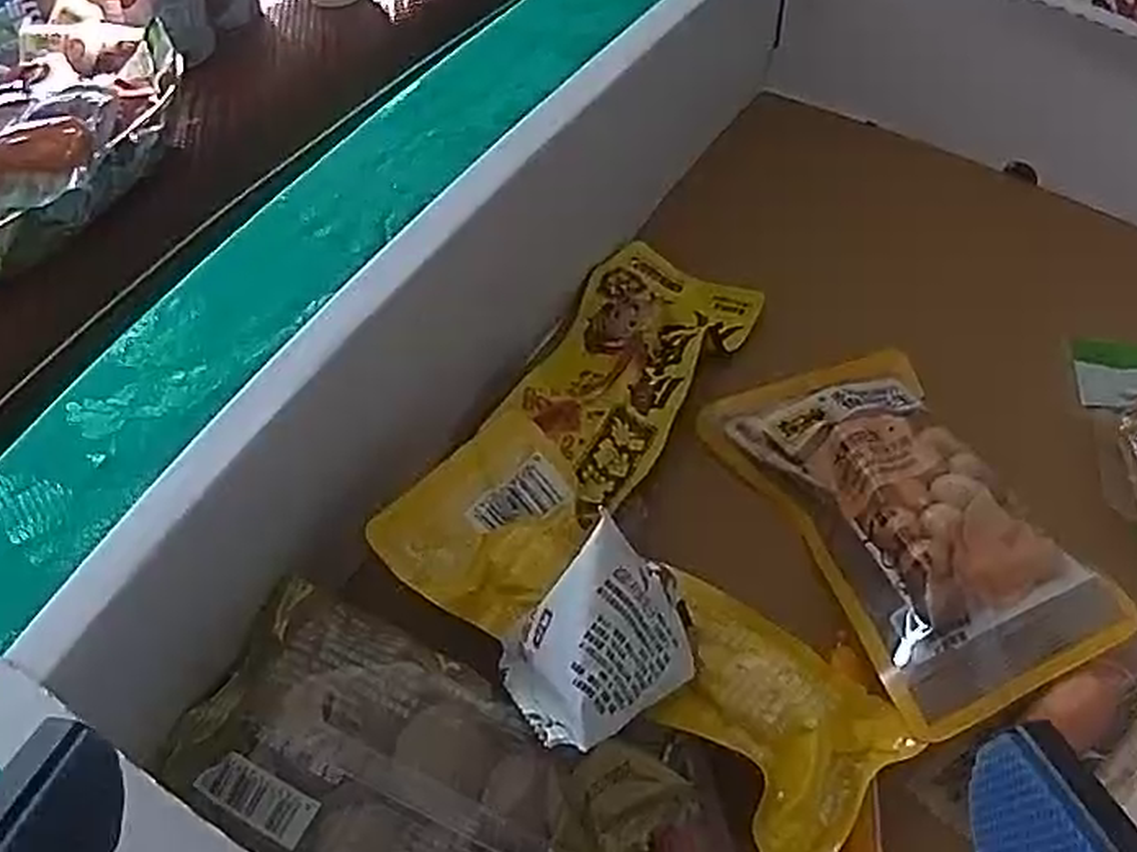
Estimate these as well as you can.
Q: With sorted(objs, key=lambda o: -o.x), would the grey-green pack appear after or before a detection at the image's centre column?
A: after
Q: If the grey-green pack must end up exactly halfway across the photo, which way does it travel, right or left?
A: right
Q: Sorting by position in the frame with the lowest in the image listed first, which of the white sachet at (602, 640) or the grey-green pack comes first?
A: the grey-green pack
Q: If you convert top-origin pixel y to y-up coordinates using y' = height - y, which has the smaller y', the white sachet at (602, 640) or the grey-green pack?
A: the grey-green pack
